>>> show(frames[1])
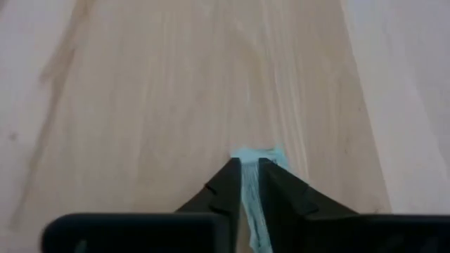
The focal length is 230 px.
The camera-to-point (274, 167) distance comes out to 92 millimeters.
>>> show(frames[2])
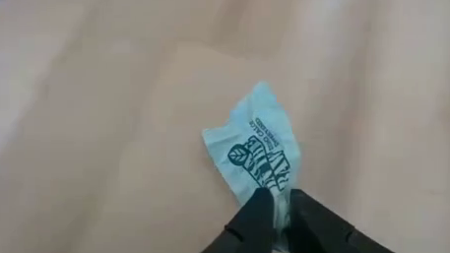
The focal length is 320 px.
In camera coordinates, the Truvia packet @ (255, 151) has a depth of 126 millimeters.
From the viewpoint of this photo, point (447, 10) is 159 millimeters away.
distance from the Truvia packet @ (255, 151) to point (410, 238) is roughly 69 millimeters
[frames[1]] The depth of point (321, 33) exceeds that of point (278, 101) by 29 millimeters.
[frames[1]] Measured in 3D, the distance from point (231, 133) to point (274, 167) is 45 millimeters.
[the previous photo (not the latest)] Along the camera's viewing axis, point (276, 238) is 79 millimeters out.
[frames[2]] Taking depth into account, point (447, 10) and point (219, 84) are 124 millimeters apart.
